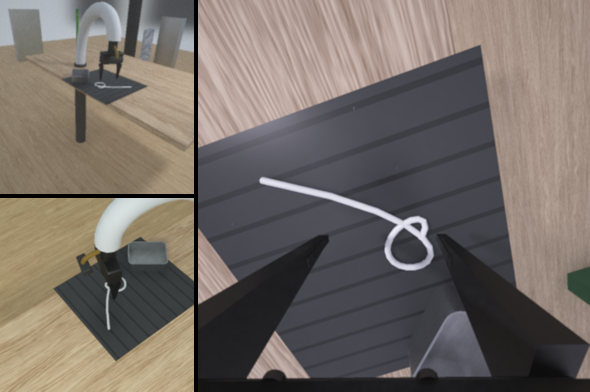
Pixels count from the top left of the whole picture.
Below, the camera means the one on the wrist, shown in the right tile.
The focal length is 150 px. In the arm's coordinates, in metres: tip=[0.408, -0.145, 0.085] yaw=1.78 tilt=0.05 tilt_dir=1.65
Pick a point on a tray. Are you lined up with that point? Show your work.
Tray: at (450, 343)
Going straight down, the gripper lands at: (383, 217)
Error right in the image ≈ 0.095 m
Error up in the image ≈ -0.204 m
Image right, in the arm's axes = (cos(yaw), sin(yaw)) = (cos(1.78), sin(1.78)) = (-0.208, 0.978)
Image up, in the arm's axes = (-sin(yaw), cos(yaw)) = (-0.978, -0.208)
Move = error right × image right + error up × image up = 0.095 × (-0.208, 0.978) + (-0.204) × (-0.978, -0.208) = (0.180, 0.135) m
New position = tip + move = (0.408, -0.145) + (0.180, 0.135) = (0.588, -0.010) m
Length of the move = √(0.180² + 0.135²) = 0.225 m
Lined up (within 0.02 m)? 0.225 ≥ 0.02, so no
